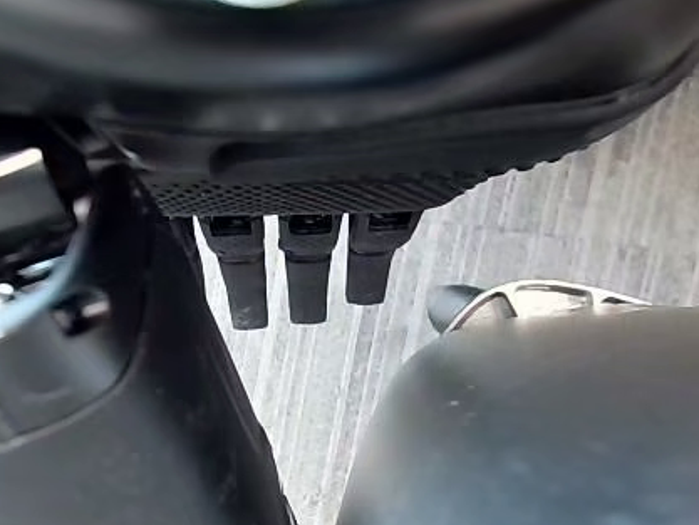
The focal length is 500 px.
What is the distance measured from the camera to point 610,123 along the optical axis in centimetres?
7.3

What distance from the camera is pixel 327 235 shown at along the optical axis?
0.159 metres

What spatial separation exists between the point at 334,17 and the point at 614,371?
84 millimetres

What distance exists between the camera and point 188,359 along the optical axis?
0.063m

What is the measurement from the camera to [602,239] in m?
0.577

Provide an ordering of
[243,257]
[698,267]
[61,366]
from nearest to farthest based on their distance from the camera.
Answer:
[61,366]
[243,257]
[698,267]

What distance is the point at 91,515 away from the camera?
5.6cm

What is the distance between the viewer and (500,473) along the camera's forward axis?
3.34 inches

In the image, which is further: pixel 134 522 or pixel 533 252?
pixel 533 252

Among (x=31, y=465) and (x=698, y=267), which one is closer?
(x=31, y=465)

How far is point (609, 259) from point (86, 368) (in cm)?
60.5

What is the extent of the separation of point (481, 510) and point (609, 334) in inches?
2.17

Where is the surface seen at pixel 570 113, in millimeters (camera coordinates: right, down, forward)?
(27, -18, 68)

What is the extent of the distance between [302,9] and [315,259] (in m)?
0.126

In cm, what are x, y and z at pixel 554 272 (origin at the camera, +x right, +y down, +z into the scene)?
(21.8, 1.2, 57.7)

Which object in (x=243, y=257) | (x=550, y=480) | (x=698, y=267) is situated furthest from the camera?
(x=698, y=267)

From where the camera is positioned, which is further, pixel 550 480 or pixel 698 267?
pixel 698 267

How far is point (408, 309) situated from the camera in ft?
1.948

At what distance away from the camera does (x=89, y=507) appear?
0.183ft

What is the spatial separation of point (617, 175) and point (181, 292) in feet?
1.977

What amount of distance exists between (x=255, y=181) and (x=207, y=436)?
3.8cm

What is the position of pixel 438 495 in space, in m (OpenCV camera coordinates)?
(0.015, 0.039, 0.086)

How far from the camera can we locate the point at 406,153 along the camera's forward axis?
0.070 metres
